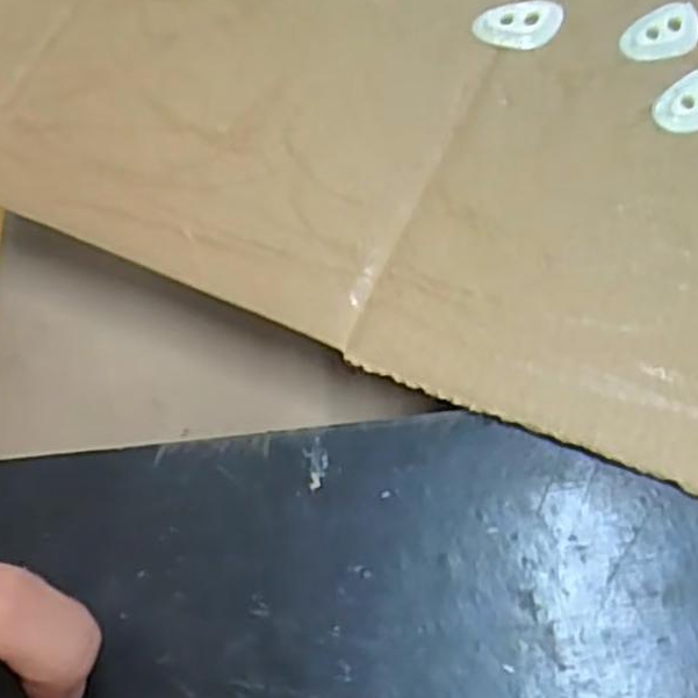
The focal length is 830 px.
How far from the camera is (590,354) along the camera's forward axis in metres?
0.198

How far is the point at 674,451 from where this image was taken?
0.610 ft

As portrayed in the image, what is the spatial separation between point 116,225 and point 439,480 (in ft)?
0.350

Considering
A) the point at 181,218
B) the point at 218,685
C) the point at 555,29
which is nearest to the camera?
the point at 218,685

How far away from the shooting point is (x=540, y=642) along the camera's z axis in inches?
6.77

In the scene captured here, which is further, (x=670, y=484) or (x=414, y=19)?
(x=414, y=19)

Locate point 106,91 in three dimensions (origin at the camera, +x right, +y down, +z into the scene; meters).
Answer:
(-0.067, -0.070, 0.236)

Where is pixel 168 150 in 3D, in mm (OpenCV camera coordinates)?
(-48, -53, 228)

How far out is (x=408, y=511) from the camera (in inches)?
7.42

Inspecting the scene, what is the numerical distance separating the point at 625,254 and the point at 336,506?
97mm

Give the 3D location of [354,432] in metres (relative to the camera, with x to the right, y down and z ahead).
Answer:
(0.001, 0.020, 0.198)

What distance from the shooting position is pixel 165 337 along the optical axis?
241 mm

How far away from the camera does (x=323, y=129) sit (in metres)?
0.231

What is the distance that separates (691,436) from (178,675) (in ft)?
0.417

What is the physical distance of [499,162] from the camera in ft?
0.748

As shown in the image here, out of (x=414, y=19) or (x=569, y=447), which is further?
(x=414, y=19)

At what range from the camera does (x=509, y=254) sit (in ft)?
0.698

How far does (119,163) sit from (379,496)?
115mm

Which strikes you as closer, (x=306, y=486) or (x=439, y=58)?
(x=306, y=486)

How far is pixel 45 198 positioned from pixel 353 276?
0.279 ft

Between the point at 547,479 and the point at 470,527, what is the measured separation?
21 mm

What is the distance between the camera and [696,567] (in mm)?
177

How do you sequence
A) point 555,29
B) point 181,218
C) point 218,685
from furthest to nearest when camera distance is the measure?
point 555,29 → point 181,218 → point 218,685
